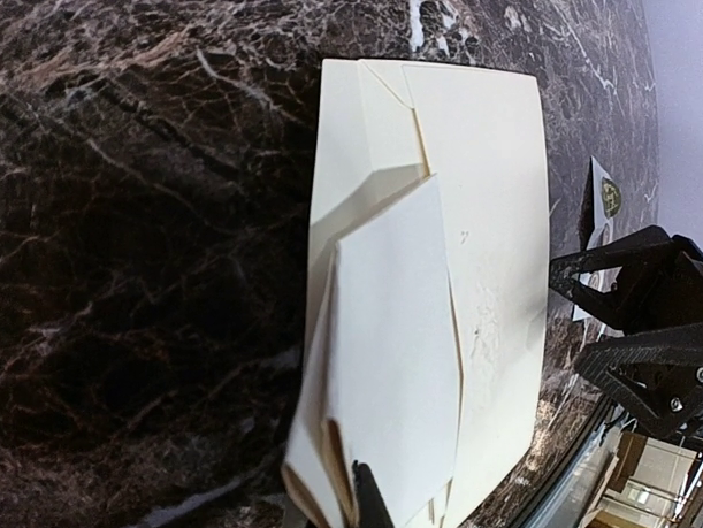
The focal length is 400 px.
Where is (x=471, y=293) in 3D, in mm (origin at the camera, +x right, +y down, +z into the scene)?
(43, 11, 137)

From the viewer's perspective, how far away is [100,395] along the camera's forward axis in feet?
0.213

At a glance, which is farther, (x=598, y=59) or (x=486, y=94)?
(x=598, y=59)

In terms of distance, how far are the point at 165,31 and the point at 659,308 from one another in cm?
24.9

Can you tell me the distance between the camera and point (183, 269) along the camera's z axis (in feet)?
0.243

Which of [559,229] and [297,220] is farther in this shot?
[559,229]

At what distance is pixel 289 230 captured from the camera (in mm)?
89

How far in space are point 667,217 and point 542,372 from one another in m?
0.604

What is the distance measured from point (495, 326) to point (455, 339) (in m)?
0.030

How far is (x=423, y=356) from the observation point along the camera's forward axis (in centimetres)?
12.1

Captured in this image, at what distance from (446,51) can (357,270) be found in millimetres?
82

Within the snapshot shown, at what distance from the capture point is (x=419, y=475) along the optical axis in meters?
0.134

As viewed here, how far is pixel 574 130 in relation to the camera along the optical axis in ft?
0.665

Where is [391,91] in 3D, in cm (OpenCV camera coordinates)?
(1.1, -4.8, 10.2)

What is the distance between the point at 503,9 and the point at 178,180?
15.3cm

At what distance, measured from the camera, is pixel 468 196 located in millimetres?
130

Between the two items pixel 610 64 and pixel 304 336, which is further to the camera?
pixel 610 64

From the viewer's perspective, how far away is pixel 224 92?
0.074 meters

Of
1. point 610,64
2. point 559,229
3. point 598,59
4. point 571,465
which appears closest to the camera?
point 559,229

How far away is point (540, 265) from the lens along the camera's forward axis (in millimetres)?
180

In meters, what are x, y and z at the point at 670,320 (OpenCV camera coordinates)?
(0.174, 0.030, 0.165)

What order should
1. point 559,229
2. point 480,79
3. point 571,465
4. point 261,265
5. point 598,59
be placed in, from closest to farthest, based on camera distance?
point 261,265
point 480,79
point 559,229
point 598,59
point 571,465

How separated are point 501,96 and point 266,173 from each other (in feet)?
0.353
